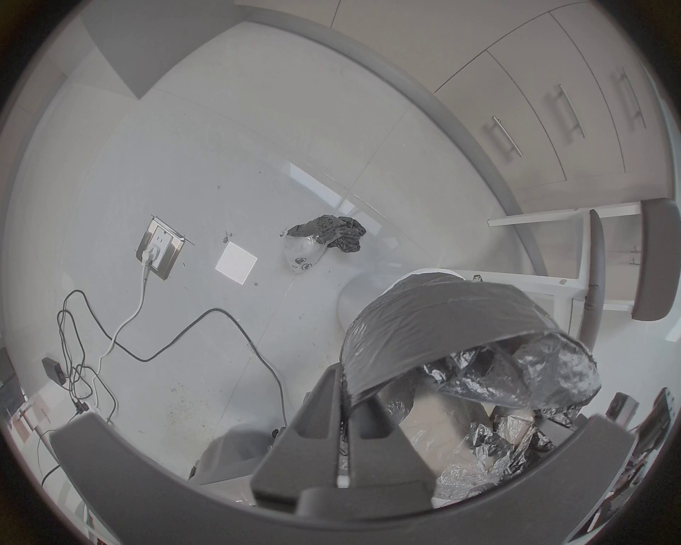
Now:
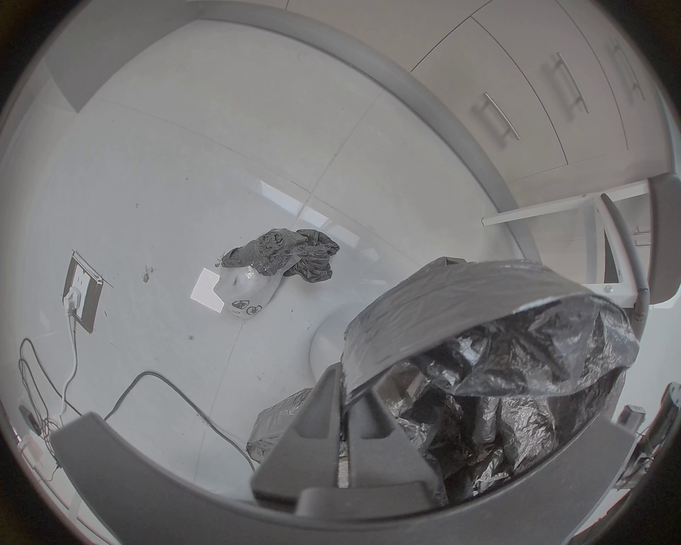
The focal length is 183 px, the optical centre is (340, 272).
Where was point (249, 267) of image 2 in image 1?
[309, 237]
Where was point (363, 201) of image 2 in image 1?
[386, 199]
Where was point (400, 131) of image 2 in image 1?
[422, 141]
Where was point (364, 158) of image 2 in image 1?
[389, 165]
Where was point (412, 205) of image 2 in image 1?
[424, 204]
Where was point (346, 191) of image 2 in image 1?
[374, 191]
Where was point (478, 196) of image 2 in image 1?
[488, 199]
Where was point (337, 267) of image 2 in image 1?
[363, 244]
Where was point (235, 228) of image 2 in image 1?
[295, 211]
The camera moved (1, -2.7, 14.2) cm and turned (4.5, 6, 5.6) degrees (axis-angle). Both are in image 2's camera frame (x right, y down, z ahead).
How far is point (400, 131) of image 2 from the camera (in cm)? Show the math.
In image 1: (422, 141)
Lens distortion: too large to triangulate
Depth by eye ~ 40.9 cm
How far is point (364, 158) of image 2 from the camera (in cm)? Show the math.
In image 1: (389, 165)
Lens distortion: too large to triangulate
Depth by eye ~ 36.3 cm
